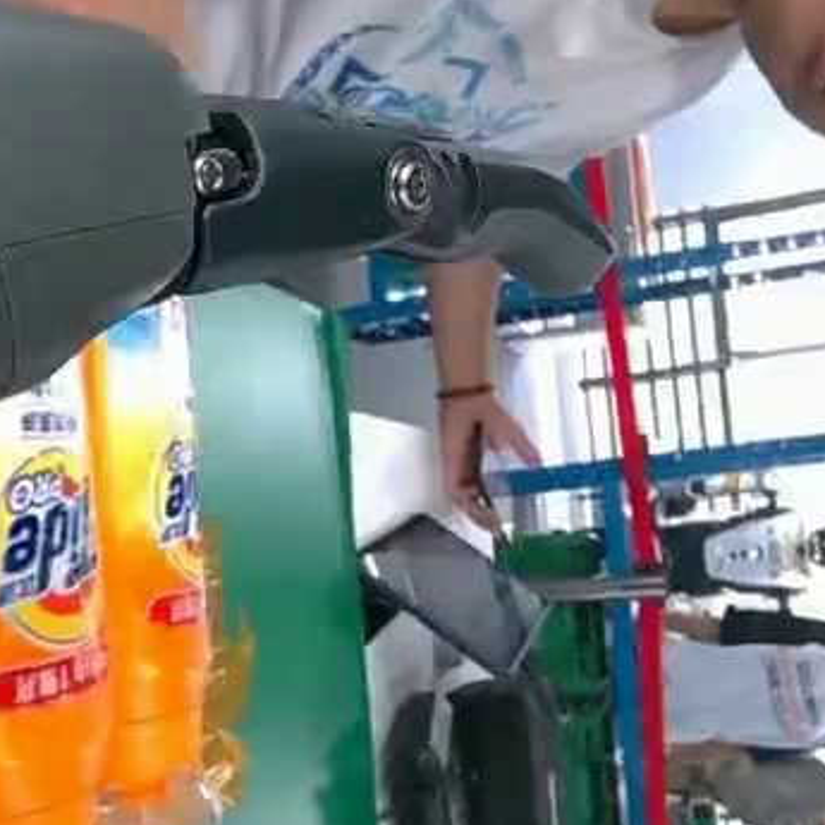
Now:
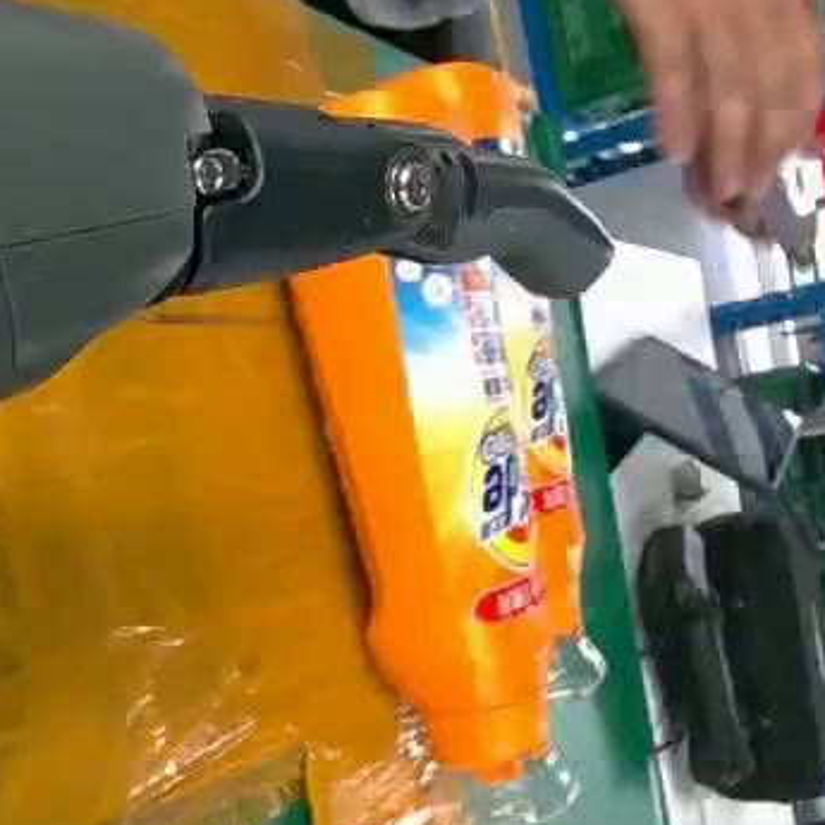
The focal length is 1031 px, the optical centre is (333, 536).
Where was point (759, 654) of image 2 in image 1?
[494, 821]
